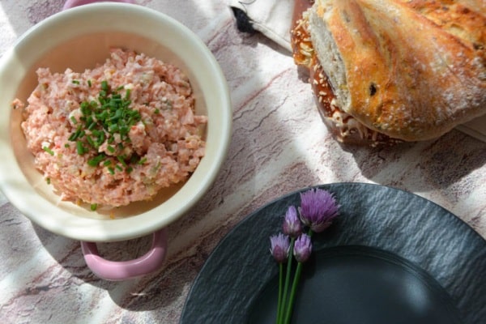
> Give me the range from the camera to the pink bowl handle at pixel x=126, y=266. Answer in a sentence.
It's about 0.676 m away.
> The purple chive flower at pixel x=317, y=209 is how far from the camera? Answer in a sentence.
It's roughly 0.687 m from the lens.
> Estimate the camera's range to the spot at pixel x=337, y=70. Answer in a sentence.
It's about 0.695 m away.
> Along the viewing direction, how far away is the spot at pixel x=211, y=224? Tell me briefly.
Roughly 0.742 m from the viewpoint.
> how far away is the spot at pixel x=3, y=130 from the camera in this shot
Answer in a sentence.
It's about 0.681 m away.
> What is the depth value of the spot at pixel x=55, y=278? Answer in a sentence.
The depth is 0.736 m.
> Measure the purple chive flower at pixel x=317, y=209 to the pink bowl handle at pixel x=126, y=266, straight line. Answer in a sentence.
It's about 0.147 m.
